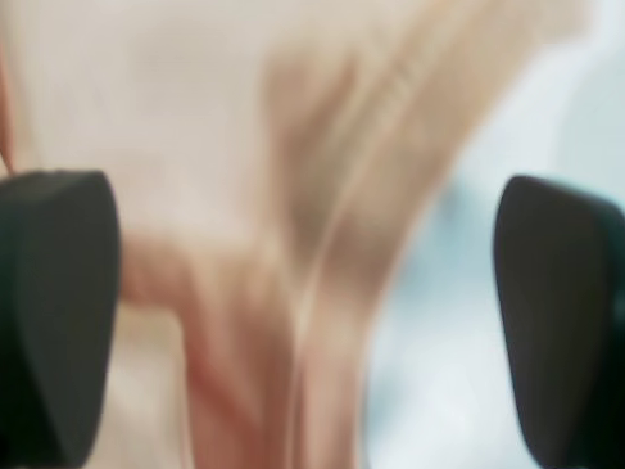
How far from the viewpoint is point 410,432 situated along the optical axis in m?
0.180

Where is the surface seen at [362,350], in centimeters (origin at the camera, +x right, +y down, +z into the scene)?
(1.3, 3.0, 18.0)

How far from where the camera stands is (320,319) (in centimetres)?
18.1

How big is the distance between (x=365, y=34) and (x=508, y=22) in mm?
34

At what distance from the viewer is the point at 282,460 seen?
18.3cm

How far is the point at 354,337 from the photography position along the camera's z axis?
18.0cm

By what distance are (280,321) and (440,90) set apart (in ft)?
0.231

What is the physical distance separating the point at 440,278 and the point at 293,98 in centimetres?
5.9

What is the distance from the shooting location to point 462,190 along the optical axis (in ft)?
0.556

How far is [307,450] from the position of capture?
0.183 metres

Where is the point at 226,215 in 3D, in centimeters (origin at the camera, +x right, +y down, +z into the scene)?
(-2.3, -0.5, 19.1)

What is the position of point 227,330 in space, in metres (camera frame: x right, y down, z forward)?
(-0.023, 0.026, 0.190)

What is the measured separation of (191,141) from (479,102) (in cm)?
7.7

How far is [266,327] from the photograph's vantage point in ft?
0.609

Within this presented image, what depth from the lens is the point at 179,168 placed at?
19.5 centimetres

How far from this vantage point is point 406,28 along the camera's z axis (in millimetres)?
168

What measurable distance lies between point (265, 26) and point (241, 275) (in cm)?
6.5

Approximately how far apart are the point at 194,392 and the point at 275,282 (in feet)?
0.132
